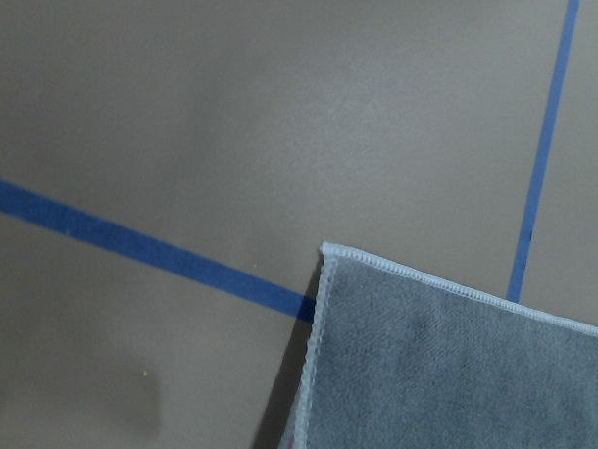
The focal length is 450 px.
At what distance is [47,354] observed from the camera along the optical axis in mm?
153

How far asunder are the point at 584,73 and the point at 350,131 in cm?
18.8

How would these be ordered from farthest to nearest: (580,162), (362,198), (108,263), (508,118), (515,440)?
(580,162) → (508,118) → (515,440) → (362,198) → (108,263)

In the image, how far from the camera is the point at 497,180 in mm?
254

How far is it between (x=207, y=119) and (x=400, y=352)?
134 millimetres

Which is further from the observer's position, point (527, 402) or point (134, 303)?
point (527, 402)

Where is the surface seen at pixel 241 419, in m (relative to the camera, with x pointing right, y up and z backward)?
(-0.023, -0.078, -0.181)

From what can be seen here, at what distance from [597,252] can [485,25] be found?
0.516 ft

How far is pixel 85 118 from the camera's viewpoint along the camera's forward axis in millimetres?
163

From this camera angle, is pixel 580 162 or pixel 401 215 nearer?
pixel 401 215

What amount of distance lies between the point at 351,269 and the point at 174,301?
0.079 m

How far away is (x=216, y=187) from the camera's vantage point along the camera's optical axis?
7.19 inches

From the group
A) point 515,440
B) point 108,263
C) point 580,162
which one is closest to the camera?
point 108,263

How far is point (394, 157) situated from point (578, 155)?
0.144 meters

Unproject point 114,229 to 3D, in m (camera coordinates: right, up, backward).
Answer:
(-0.067, -0.002, -0.165)

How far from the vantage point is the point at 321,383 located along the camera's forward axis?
0.194 m

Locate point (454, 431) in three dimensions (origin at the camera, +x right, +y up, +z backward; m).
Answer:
(0.076, -0.101, -0.221)

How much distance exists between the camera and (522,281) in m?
0.257

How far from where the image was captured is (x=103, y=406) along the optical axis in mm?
160

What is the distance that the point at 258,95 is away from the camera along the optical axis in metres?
0.193

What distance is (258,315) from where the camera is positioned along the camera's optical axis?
187mm

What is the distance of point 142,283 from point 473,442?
179mm
